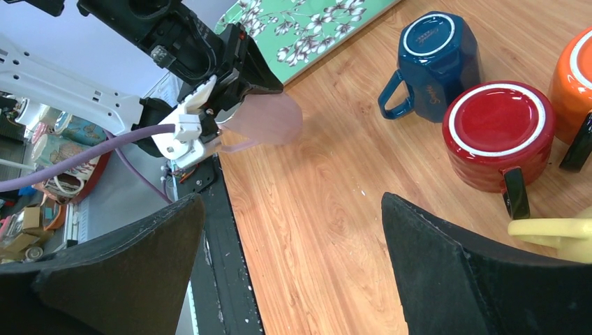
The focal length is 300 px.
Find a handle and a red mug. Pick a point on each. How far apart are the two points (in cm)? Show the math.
Handle: pixel (393, 113), depth ≈ 38.3 cm
Red mug: pixel (498, 125), depth ≈ 25.4 cm
Difference in the image plane ≈ 5.7 cm
Depth difference = 38.3 - 25.4 = 12.9 cm
Straight-line distance = sqrt(difference in the image plane^2 + depth difference^2) = sqrt(5.7^2 + 12.9^2) = 14.1 cm
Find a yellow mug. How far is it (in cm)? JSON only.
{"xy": [564, 234], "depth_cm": 21.5}
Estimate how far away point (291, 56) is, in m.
0.545
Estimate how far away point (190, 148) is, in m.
0.249
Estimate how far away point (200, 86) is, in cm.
27.5
